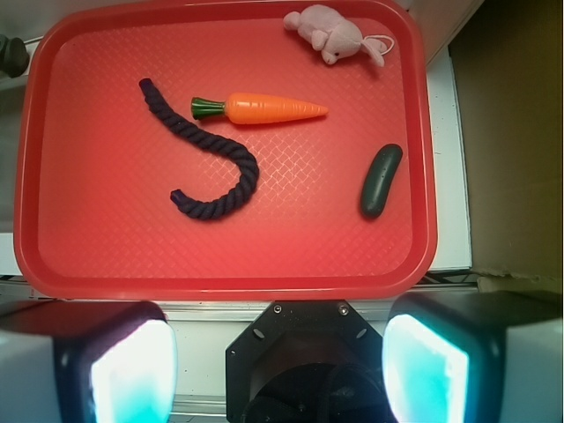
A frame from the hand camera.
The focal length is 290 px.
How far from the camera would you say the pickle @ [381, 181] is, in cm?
Maybe 26.6 cm.
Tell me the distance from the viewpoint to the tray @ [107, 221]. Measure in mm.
The camera is 291 mm from the tray @ [107, 221].
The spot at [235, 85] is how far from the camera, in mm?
Its depth is about 296 mm.
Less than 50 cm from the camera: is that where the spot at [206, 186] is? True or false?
True.
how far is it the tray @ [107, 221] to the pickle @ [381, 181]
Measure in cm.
Somewhere around 27.2 cm.
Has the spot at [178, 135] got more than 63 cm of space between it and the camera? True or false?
False.
